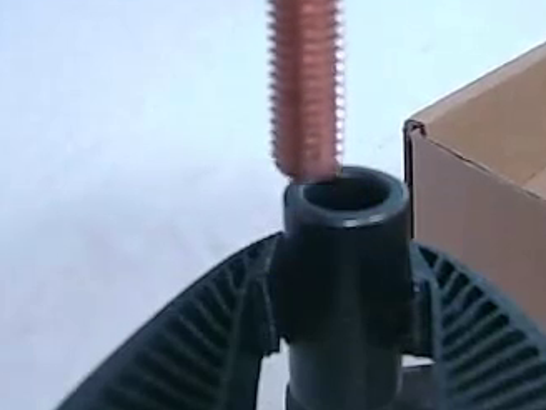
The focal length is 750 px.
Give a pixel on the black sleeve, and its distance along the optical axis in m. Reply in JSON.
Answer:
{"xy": [345, 292], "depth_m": 0.109}

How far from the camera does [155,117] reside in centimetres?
31.4

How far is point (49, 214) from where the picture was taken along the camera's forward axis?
0.861ft

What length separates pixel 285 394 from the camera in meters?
0.175

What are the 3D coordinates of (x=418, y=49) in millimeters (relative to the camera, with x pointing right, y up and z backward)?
(68, 73, -345)

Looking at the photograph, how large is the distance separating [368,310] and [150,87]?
0.246 m

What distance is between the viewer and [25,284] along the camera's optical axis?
0.232 m

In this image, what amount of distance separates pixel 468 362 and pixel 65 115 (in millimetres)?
260

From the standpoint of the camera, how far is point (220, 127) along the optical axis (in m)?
0.301

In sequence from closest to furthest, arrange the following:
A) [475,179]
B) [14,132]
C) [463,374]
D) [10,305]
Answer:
[463,374], [475,179], [10,305], [14,132]

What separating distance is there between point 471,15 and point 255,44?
112 millimetres

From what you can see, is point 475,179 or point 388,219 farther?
point 475,179

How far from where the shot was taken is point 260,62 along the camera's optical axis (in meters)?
0.350

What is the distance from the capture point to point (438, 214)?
18.8cm

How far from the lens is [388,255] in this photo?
110 millimetres

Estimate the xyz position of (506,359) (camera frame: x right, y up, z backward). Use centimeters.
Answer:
(3.0, -2.0, -9.4)

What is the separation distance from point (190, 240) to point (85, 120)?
0.103 metres
